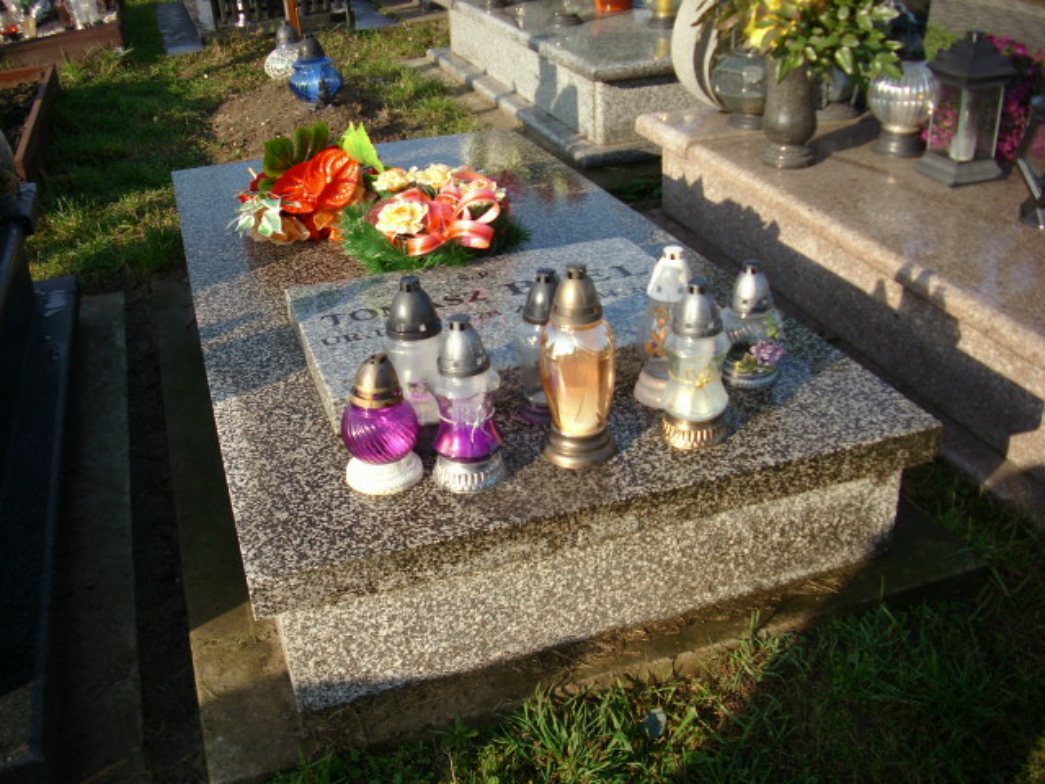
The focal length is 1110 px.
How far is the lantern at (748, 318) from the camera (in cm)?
181.1
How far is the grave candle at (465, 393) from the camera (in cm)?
156.2
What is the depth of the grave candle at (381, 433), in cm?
163.6
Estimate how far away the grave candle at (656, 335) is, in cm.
175.5
